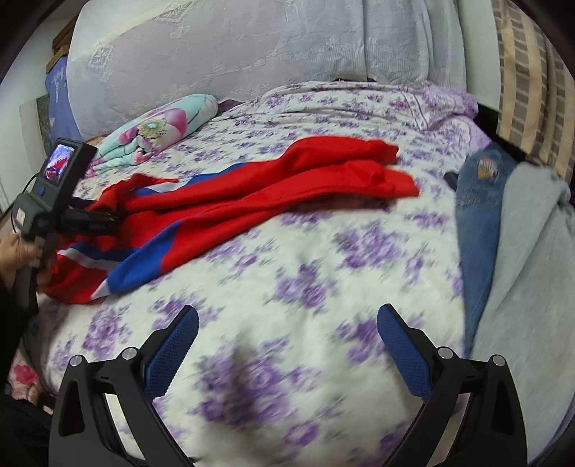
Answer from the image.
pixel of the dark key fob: not in frame
pixel of the purple-flowered bed: column 305, row 287
depth to pixel column 122, row 209: 0.262m
